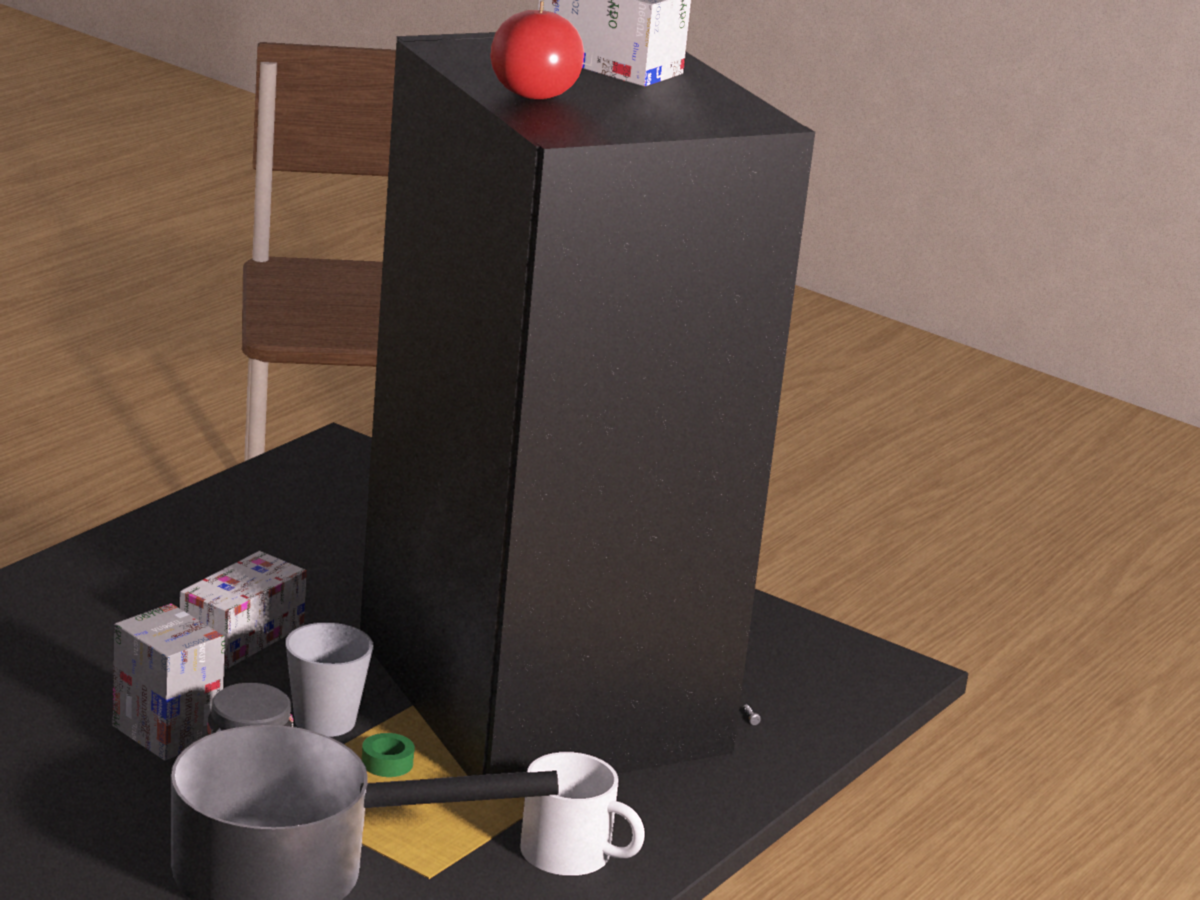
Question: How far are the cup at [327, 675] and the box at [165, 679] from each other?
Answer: 0.16 meters

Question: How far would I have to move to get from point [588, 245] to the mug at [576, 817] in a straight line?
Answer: 0.51 meters

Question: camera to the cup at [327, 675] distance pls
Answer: 2.51 meters

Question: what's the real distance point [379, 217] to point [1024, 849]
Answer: 2.79 meters

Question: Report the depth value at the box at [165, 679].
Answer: 2.45 meters

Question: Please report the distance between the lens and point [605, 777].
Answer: 2.40 meters

